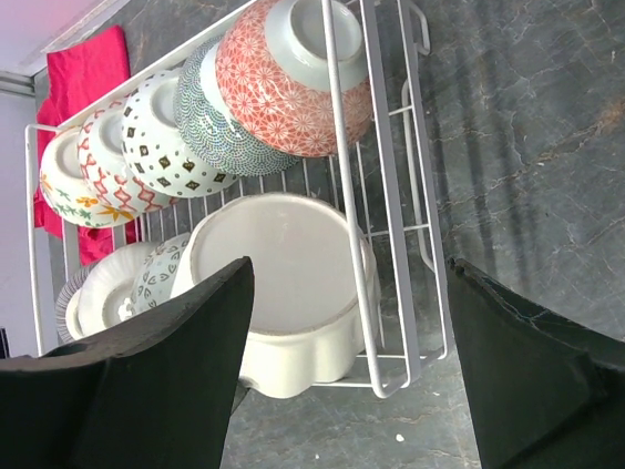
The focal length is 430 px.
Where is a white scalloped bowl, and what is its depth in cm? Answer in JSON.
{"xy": [306, 339], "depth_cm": 24.1}
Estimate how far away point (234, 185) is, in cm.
46.8
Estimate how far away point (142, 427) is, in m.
0.071
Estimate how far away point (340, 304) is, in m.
0.265
